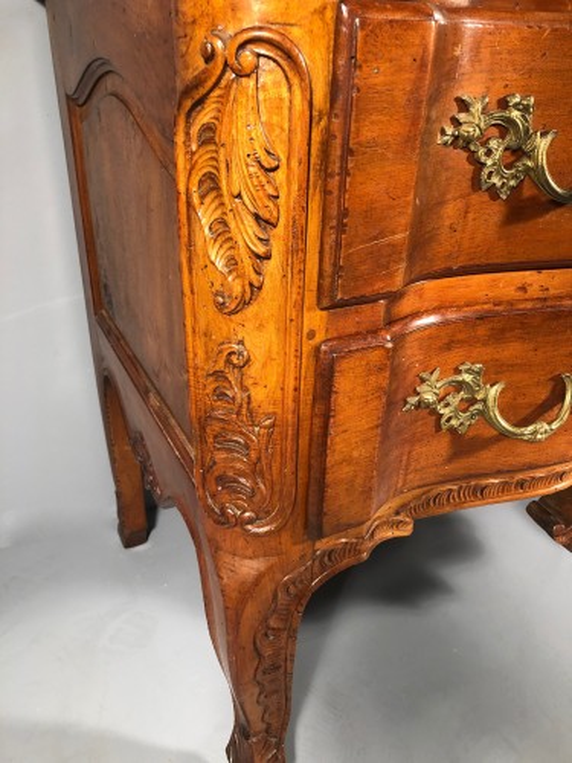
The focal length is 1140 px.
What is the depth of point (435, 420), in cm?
129.9
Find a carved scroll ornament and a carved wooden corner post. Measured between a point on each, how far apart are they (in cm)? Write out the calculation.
Carved scroll ornament: at (237, 159), depth ≈ 101.5 cm
Carved wooden corner post: at (249, 356), depth ≈ 112.0 cm
Offset in the image plane ≈ 17.2 cm
Depth offset = 112.0 - 101.5 = 10.5 cm
Straight-line distance = √(offset in the image plane² + depth offset²) = √(17.2² + 10.5²) = 20.2 cm
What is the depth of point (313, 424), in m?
1.183
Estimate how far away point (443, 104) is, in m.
1.072
